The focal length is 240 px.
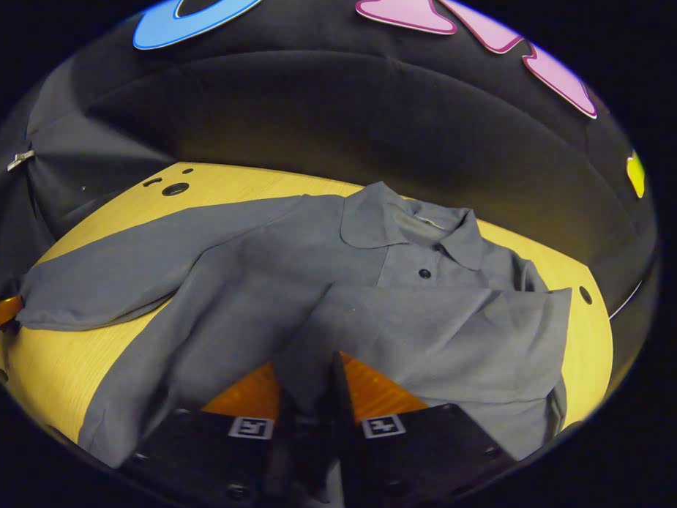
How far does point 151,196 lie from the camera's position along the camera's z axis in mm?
298

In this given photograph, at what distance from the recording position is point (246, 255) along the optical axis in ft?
0.785

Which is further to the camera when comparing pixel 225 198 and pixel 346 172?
pixel 346 172

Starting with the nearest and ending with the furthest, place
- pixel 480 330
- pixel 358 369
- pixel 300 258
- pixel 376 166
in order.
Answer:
pixel 358 369
pixel 480 330
pixel 300 258
pixel 376 166

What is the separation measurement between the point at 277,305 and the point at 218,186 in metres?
0.260

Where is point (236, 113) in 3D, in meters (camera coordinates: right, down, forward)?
(-0.153, -0.258, 0.286)

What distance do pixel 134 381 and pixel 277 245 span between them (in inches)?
8.54

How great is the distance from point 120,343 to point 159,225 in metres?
0.174

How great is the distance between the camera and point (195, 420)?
1.95 inches

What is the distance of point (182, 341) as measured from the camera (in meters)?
0.152

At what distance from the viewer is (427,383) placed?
0.144 metres

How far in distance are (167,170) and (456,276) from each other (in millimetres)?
557

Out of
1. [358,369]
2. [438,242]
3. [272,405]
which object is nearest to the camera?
[272,405]

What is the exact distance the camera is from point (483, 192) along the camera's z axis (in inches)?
12.92

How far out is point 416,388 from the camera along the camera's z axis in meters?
0.141

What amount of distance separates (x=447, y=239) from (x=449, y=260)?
38 mm

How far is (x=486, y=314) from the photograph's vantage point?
0.666 ft

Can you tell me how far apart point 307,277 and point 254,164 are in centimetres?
28.8

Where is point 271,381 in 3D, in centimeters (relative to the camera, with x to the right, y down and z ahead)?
(-3.0, 6.9, 9.4)

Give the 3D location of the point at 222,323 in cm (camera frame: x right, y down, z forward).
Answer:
(-10.0, 6.9, 17.8)

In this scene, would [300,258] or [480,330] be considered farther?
[300,258]

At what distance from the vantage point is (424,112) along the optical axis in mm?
245

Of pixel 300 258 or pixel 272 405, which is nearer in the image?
pixel 272 405
